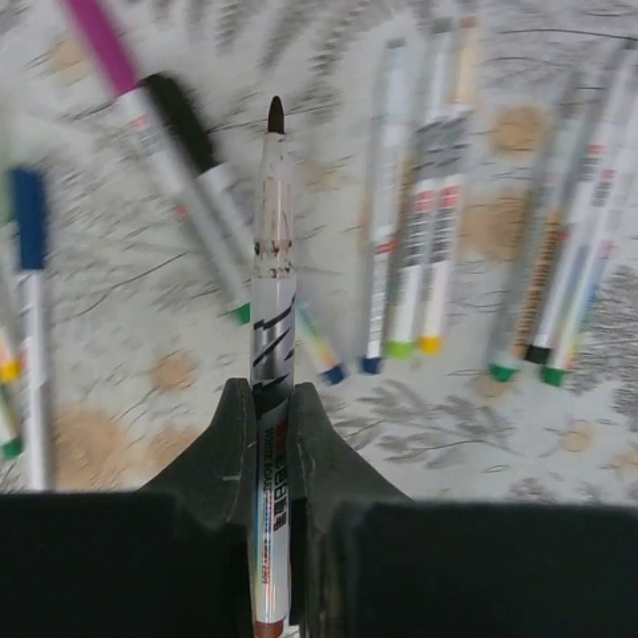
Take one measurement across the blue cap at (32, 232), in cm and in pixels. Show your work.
Physical size ~ 3.8 cm
Opposite edges: (25, 169), (36, 268)
Size in the image = sqrt((36 - 25)**2 + (268 - 169)**2) = 100 px
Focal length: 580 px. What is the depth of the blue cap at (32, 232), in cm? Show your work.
Depth = focal length * physical size / size in the image = 580 * 3.8 / 100 = 22.0 cm
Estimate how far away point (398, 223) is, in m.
0.23
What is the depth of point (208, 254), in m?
0.24
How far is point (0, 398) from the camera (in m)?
0.23
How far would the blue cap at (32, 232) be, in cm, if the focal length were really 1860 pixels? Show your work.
Depth = focal length * physical size / size in the image = 1860 * 3.8 / 100 = 70.7 cm
